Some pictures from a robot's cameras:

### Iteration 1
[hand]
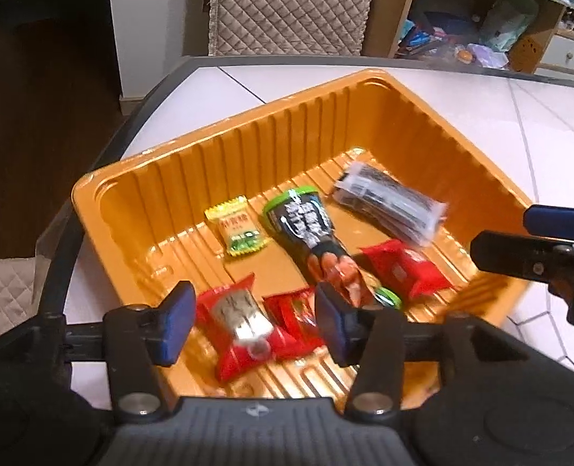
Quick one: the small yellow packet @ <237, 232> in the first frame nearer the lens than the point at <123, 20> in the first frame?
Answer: yes

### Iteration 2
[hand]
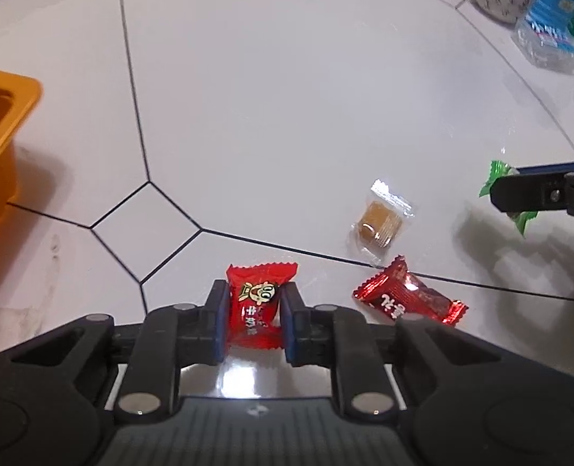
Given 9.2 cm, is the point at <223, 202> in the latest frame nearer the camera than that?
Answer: no
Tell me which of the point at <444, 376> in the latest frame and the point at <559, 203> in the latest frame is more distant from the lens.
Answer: the point at <559, 203> in the latest frame
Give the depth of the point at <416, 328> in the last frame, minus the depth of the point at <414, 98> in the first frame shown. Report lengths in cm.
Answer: -22 cm
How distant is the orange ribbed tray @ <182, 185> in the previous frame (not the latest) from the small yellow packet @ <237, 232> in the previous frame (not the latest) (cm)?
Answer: 5 cm
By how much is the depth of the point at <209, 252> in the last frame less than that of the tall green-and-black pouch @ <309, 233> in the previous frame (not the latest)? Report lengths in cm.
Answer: 7 cm
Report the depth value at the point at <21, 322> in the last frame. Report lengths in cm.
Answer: 17 cm
